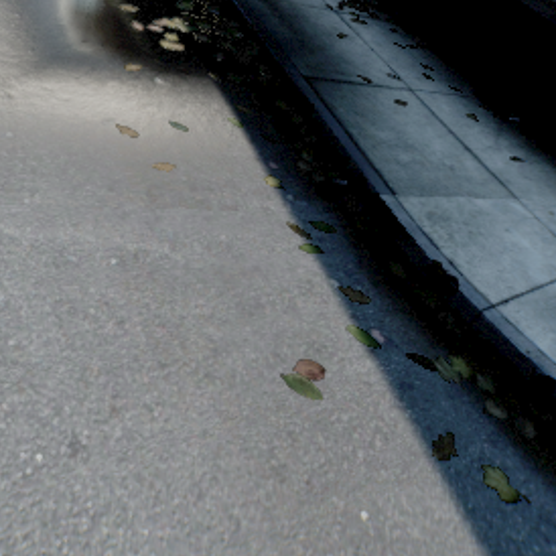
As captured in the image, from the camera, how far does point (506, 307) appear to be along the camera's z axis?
4547mm

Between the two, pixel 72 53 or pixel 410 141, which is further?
pixel 410 141

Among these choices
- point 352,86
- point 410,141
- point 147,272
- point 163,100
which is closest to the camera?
point 147,272

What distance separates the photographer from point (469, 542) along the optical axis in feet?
11.2

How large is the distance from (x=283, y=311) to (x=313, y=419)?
28.0 inches

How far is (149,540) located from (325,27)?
610 cm

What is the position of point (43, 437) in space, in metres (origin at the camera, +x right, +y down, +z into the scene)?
(-1.03, 0.67, 2.93)

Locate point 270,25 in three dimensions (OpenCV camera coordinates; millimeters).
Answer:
(-73, -2787, 6774)

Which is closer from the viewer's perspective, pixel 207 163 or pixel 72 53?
pixel 207 163

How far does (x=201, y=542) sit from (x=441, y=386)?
180cm

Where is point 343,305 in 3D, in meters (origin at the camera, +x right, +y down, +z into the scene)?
(0.40, 0.14, 4.28)

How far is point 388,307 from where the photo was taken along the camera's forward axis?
443cm

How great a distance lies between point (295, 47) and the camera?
6549 millimetres

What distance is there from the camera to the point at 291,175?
514cm

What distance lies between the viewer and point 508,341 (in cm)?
434

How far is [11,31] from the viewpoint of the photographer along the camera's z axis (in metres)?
5.18

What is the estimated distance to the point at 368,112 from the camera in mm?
6001

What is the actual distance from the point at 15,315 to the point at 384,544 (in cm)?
205

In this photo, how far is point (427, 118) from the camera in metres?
6.36

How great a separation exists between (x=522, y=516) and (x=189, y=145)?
316 centimetres

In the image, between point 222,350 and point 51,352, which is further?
point 222,350

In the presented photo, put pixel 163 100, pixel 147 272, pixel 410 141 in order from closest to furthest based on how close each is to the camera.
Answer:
pixel 147 272
pixel 163 100
pixel 410 141

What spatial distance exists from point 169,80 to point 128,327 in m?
2.88
